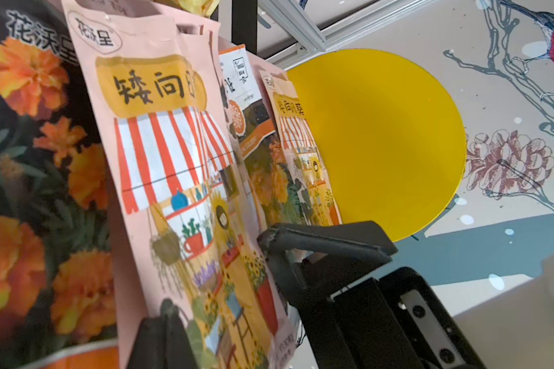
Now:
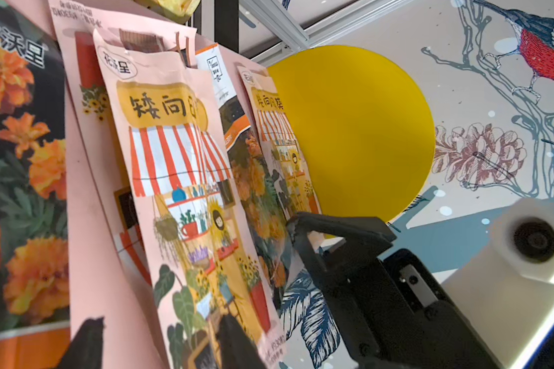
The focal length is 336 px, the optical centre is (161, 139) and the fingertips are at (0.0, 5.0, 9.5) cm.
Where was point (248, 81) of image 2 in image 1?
[269, 86]
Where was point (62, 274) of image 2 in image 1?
[107, 290]
